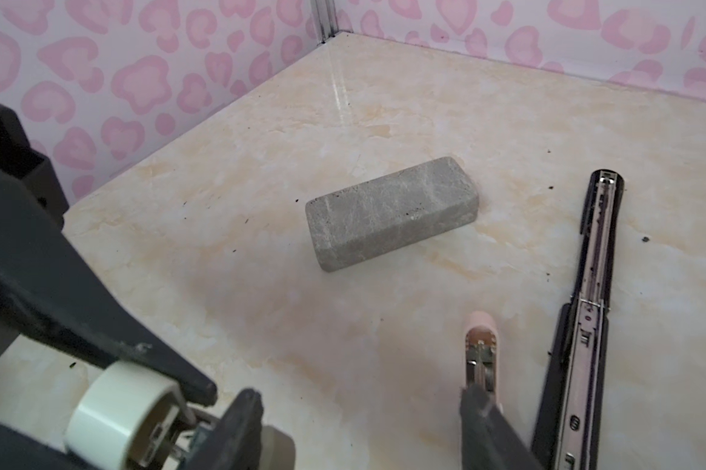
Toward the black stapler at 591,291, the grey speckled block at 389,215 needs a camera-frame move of 14.2 cm to the right, 4.5 cm down and 7.7 cm back.
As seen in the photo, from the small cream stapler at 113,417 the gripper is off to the right.
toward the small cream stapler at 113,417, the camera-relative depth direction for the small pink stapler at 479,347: closer
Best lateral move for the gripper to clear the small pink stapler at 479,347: left.
